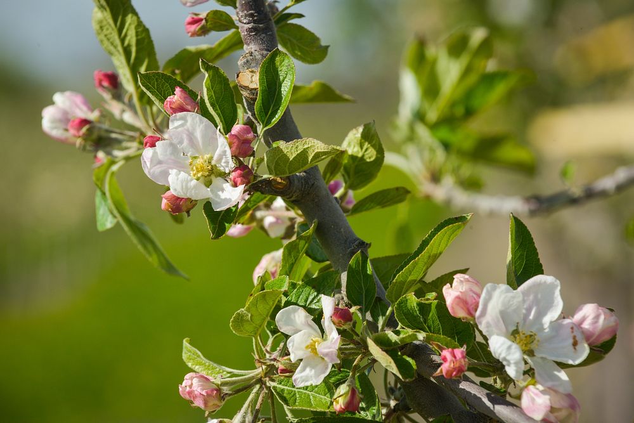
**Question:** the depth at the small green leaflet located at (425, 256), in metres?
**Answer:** 0.305 m

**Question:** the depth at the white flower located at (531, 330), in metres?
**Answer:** 0.289 m

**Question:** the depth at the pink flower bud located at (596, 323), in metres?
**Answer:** 0.297 m

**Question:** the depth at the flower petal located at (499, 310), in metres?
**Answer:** 0.284 m

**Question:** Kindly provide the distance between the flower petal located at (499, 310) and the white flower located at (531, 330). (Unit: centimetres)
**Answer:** 1.4 cm

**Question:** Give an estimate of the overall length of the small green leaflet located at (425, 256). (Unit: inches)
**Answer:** 1.5 in

